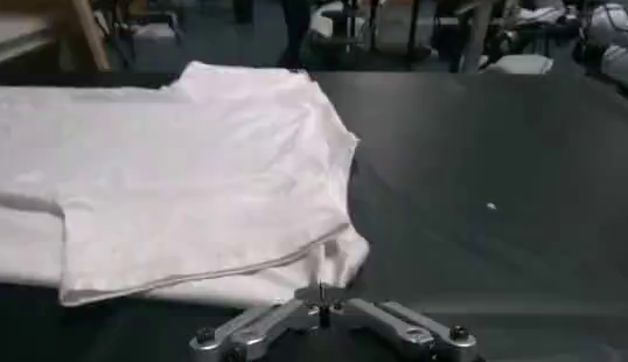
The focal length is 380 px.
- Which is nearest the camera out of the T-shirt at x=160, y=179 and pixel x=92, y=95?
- The T-shirt at x=160, y=179
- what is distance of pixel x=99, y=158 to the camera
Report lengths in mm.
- 368 mm
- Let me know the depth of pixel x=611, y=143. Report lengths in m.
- 0.399 m
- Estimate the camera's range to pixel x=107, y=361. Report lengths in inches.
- 7.4 in
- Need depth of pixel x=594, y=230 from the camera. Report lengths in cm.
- 28.0 cm
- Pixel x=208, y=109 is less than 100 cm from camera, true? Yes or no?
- Yes
